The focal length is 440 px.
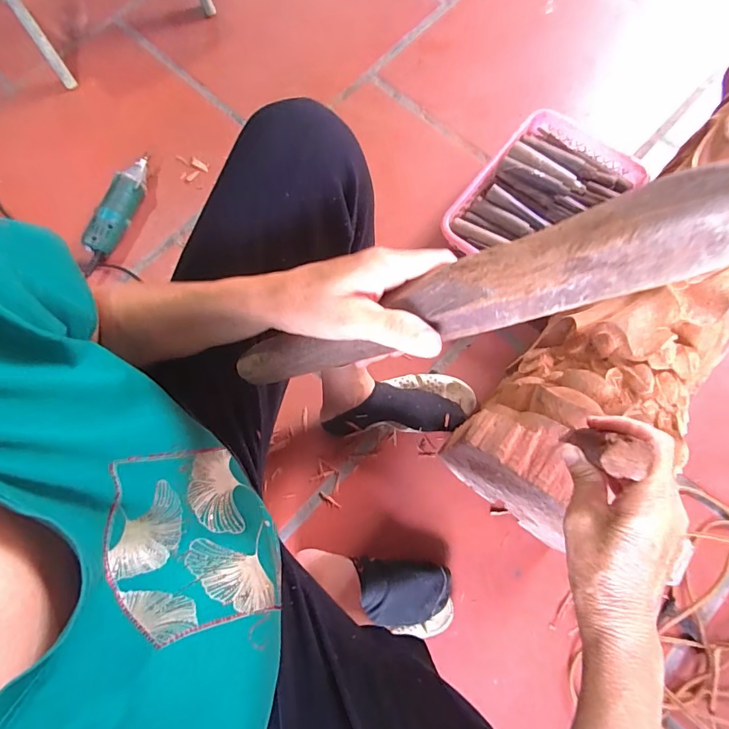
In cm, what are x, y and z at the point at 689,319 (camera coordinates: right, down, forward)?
(36.5, -5.0, 48.9)

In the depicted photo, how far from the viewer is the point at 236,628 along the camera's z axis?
25.4 centimetres

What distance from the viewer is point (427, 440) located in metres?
0.695

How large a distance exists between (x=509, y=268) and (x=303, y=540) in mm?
549

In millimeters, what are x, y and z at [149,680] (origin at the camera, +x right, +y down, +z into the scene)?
(-101, 148, 204)

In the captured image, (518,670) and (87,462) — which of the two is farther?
(518,670)

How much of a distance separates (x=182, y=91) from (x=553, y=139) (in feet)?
2.360

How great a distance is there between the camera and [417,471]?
0.686 m

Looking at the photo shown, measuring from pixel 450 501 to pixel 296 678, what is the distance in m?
0.375

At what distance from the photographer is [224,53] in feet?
3.105

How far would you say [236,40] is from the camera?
93.7 cm

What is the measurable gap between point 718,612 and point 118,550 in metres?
0.787

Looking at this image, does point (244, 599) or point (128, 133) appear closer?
point (244, 599)

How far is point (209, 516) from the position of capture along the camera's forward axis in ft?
1.063

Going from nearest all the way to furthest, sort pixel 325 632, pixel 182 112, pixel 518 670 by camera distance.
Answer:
pixel 325 632 < pixel 518 670 < pixel 182 112

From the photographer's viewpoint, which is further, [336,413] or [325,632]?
[336,413]

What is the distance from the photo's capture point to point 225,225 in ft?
1.271

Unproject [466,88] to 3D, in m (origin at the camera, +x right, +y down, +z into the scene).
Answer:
(0.204, -0.554, 0.874)

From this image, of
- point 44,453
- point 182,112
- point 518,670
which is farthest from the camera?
point 182,112

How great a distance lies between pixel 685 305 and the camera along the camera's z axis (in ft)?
1.603

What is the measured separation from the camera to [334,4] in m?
0.928

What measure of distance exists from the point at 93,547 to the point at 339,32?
3.501 feet

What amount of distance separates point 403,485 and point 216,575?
44.0 cm
